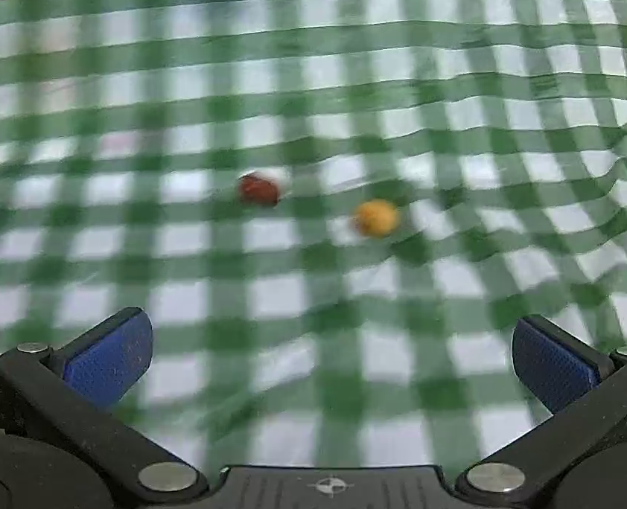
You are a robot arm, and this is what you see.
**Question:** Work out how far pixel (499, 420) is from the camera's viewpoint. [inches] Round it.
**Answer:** About 10 inches from the camera.

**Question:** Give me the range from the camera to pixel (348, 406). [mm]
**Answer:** I'd estimate 271 millimeters.

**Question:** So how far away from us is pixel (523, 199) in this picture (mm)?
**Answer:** 408 millimeters from the camera.

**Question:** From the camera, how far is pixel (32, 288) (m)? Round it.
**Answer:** Roughly 0.32 meters.

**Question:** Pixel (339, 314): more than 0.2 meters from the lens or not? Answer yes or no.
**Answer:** yes

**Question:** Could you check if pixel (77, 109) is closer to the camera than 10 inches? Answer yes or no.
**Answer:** no

